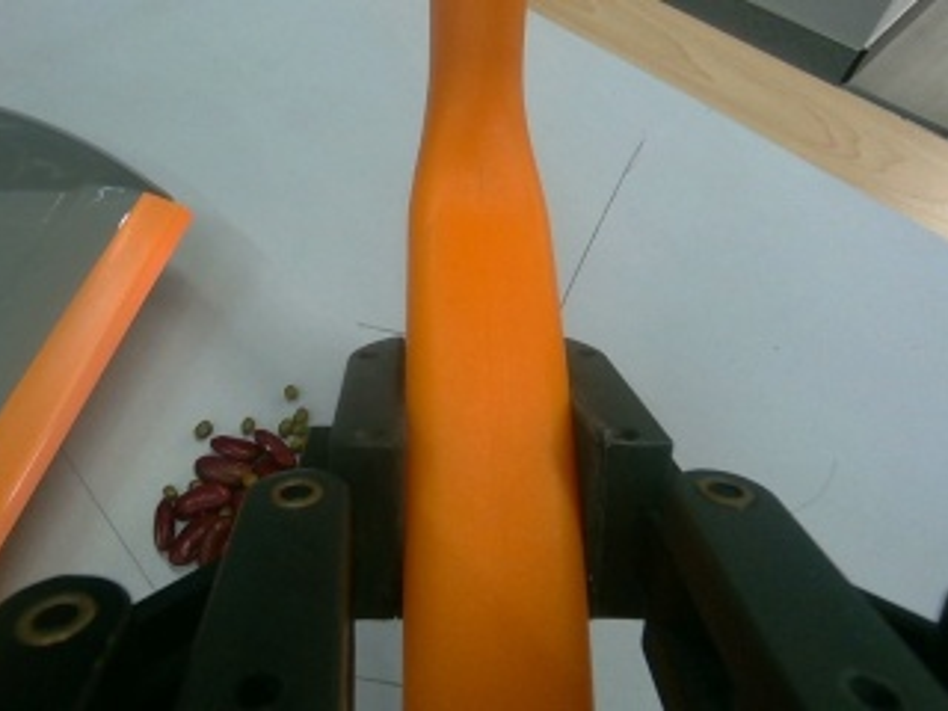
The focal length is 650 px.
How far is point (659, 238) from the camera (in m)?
0.251
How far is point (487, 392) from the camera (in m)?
0.088
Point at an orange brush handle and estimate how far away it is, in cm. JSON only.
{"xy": [496, 605], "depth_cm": 7.4}
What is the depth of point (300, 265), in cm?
23.7
